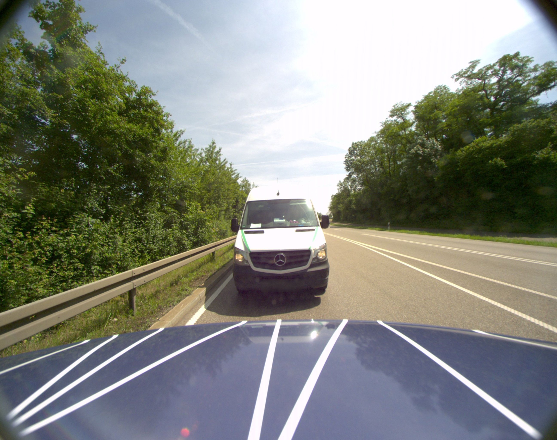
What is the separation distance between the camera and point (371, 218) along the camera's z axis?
48.8 meters

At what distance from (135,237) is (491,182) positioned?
1068 inches

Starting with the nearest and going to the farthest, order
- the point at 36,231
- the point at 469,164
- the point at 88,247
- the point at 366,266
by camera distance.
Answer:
the point at 36,231 → the point at 88,247 → the point at 366,266 → the point at 469,164

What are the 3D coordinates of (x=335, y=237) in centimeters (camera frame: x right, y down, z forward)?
(486, 136, 1688)

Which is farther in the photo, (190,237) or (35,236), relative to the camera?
(190,237)

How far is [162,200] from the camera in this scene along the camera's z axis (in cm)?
1045

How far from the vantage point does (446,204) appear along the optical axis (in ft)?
84.9

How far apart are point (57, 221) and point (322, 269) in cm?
598

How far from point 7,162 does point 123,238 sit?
2880 millimetres

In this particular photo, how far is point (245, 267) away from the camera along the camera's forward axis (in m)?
3.45

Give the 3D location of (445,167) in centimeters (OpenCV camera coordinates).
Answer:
(1750, -579, 2060)

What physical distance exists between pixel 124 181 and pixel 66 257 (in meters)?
3.36

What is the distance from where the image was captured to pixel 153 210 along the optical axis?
27.9ft

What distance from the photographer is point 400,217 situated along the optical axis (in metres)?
33.6

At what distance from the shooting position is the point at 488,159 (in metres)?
17.8

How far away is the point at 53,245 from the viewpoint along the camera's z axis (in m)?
4.12

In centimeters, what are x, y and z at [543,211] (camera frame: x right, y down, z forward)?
(2058, -85, 1526)

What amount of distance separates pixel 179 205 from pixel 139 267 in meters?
4.51

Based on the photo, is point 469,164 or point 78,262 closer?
point 78,262

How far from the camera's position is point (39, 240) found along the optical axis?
166 inches

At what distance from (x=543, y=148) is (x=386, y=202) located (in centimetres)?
2026

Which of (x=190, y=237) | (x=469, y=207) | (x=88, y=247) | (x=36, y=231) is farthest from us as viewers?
(x=469, y=207)

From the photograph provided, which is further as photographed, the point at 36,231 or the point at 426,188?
the point at 426,188
